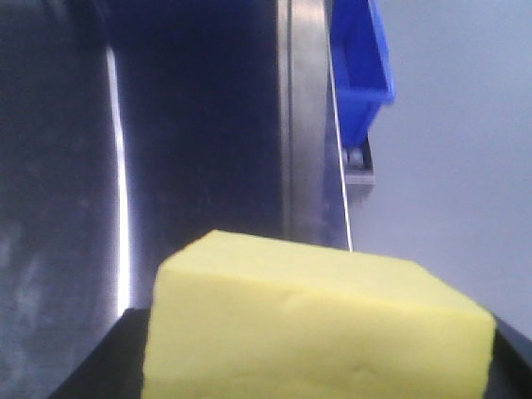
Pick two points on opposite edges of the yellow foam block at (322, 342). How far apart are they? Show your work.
Physical size: about 5.7 cm
Endpoints: (147, 342), (492, 342)
Apparent size = 492 - 147 = 345 px
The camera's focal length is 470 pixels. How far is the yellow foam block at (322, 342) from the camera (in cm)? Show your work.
Distance from the camera = focal length * physical size / apparent size = 470 * 5.7 / 345 = 7.8 cm
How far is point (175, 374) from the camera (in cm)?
7.6
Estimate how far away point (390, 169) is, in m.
1.303
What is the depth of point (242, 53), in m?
0.402
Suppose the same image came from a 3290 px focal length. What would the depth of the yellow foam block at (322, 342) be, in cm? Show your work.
Distance from the camera = focal length * physical size / apparent size = 3290 * 5.7 / 345 = 54.4 cm
